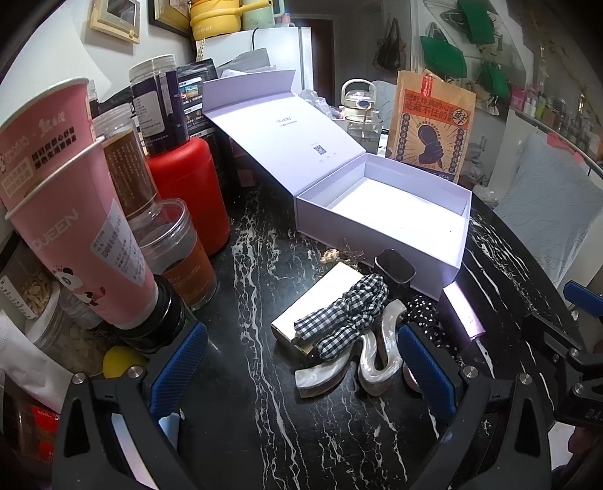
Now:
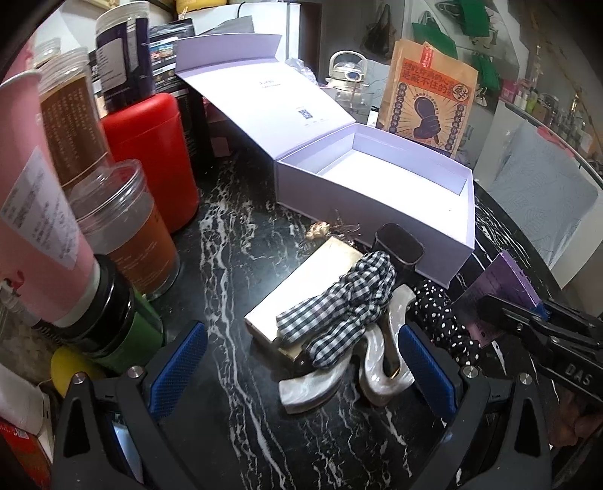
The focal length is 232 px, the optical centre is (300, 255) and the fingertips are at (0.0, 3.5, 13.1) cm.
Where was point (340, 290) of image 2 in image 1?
[341, 303]
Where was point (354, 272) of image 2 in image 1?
[352, 290]
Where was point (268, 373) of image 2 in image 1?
[288, 368]
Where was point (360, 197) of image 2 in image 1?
[364, 228]
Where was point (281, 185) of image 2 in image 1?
[300, 217]
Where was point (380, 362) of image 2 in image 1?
[372, 359]
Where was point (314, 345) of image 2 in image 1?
[321, 343]
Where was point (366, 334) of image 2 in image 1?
[362, 337]
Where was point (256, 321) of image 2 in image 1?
[279, 326]
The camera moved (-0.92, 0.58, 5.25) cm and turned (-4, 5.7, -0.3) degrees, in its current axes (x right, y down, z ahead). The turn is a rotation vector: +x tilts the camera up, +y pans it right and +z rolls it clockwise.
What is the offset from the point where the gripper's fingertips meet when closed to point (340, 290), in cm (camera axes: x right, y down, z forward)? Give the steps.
Match in image 1: (341, 303)
Lens distortion: small
Without the rotation = (341, 303) rotated by (4, -5.7, 0.3) degrees = (317, 286)
Parallax in x = 317 - 340 = -23 px
Pixels from centre = 317 - 300 = 17 px
Depth = (focal length * move right - pixels from centre * move ahead) / parallax = (232 * (-0.92) - 17 * 5.25) / (-23) = (-213.44 - 89.25) / (-23) = -302.69 / (-23) = 13.2 cm
Right of the camera = (x - centre x) * depth / focal length = (340 - 300) * 13.2 / 232 = 2.3 cm
Down from the camera = (y - centre y) * depth / focal length = (290 - 255) * 13.2 / 232 = 2.0 cm
Offset = (right, down, depth) - fingertips = (2.3, 2.0, 13.2) - (0.0, 3.5, 13.1) = (2.3, -1.5, 0.1) cm
Would the fingertips close on that exact spot? maybe
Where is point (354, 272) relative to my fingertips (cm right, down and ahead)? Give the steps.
Match in image 1: (352, 290)
Lens distortion: small
Without the rotation = (352, 290) rotated by (4, -5.7, 0.3) degrees = (328, 273)
Parallax in x = 328 - 354 = -26 px
Pixels from centre = 328 - 300 = 28 px
Depth = (focal length * move right - pixels from centre * move ahead) / parallax = (232 * (-0.92) - 28 * 5.25) / (-26) = (-213.44 - 147) / (-26) = -360.44 / (-26) = 13.9 cm
Right of the camera = (x - centre x) * depth / focal length = (354 - 300) * 13.9 / 232 = 3.2 cm
Down from the camera = (y - centre y) * depth / focal length = (272 - 255) * 13.9 / 232 = 1.0 cm
Offset = (right, down, depth) - fingertips = (3.2, 1.0, 13.9) - (0.0, 3.5, 13.1) = (3.2, -2.5, 0.8) cm
Would the fingertips close on that exact spot? no
